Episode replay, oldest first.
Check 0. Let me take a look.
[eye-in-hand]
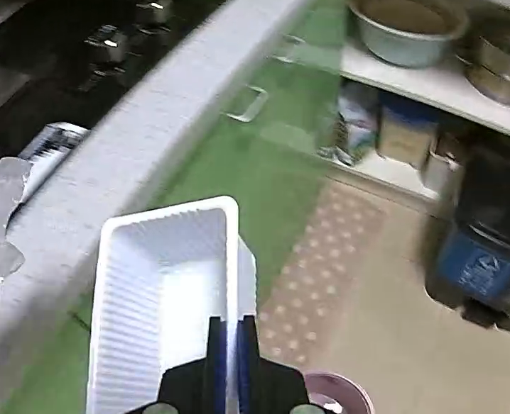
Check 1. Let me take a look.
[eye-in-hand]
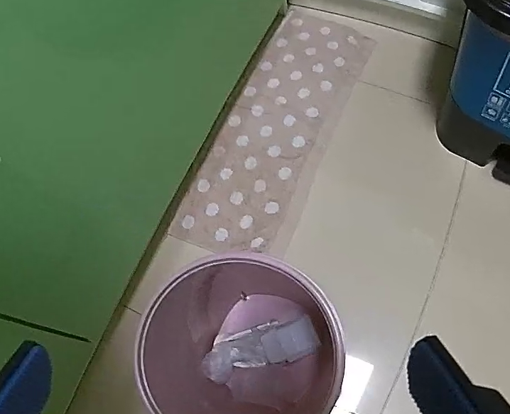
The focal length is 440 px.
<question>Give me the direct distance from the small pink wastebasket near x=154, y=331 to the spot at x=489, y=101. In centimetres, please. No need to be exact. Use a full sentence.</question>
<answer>A straight line from the small pink wastebasket near x=154, y=331 to the spot at x=489, y=101 would be 58 cm long.</answer>
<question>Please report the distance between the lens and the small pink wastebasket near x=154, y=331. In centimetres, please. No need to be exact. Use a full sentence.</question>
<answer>Relative to the camera, the small pink wastebasket near x=154, y=331 sits at a depth of 44 cm.</answer>
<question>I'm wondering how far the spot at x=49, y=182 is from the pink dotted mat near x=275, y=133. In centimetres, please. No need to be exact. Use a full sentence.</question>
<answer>The pink dotted mat near x=275, y=133 and the spot at x=49, y=182 are 49 cm apart.</answer>
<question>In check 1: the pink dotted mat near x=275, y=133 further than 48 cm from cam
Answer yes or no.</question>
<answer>yes</answer>
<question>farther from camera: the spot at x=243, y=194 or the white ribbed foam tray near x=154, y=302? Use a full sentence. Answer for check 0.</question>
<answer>From the camera's viewpoint, the farther of the spot at x=243, y=194 and the white ribbed foam tray near x=154, y=302 is the spot at x=243, y=194.</answer>
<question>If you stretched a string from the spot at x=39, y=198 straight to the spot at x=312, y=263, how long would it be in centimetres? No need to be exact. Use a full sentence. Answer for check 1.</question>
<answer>As the crow flies, the spot at x=39, y=198 to the spot at x=312, y=263 is 45 cm.</answer>
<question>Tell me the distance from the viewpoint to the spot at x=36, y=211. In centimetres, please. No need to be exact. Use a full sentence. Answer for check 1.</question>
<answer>Seen from the camera, the spot at x=36, y=211 lies at a depth of 43 cm.</answer>
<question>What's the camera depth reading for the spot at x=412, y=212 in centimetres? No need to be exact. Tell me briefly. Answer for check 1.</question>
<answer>The spot at x=412, y=212 sits 73 cm from the camera.</answer>
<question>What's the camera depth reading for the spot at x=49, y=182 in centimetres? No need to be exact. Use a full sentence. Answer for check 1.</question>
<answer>Along the camera's viewing axis, the spot at x=49, y=182 is 44 cm out.</answer>
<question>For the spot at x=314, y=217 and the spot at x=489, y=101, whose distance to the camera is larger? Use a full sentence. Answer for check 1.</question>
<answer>Depth comparison of the spot at x=314, y=217 and the spot at x=489, y=101: the farther is the spot at x=314, y=217.</answer>
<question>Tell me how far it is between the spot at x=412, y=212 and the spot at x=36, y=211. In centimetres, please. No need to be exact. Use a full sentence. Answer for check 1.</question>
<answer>The estimated distance from the spot at x=36, y=211 to the spot at x=412, y=212 is 60 cm.</answer>
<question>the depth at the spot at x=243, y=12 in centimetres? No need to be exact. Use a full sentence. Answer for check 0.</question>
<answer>The distance from the camera to the spot at x=243, y=12 comes out to 57 cm.</answer>
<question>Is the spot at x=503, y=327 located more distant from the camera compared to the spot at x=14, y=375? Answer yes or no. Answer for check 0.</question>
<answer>yes</answer>
